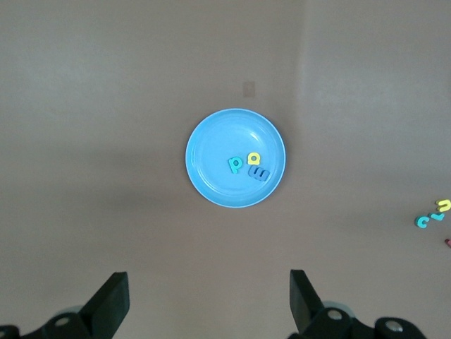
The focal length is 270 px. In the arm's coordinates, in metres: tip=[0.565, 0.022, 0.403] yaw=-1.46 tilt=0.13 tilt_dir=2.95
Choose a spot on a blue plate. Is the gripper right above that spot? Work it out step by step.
Blue plate: at (226, 174)
Where the gripper would land: (229, 162)
Error right in the picture: about -0.007 m
Error up in the picture: about -0.026 m
Picture right, in the arm's axes = (cos(yaw), sin(yaw)) = (cos(-1.46), sin(-1.46)) = (0.111, -0.994)
Picture up, in the arm's axes = (-sin(yaw), cos(yaw)) = (0.994, 0.111)
Move = error right * picture right + error up * picture up = -0.007 * (0.111, -0.994) + (-0.026) * (0.994, 0.111) = (-0.027, 0.004) m
New position = tip + move = (0.565, 0.022) + (-0.027, 0.004) = (0.538, 0.026) m
Distance to move = sqrt((-0.027)^2 + 0.004^2) = 0.027 m
Lined up (within 0.02 m)? 0.027 >= 0.02, so no
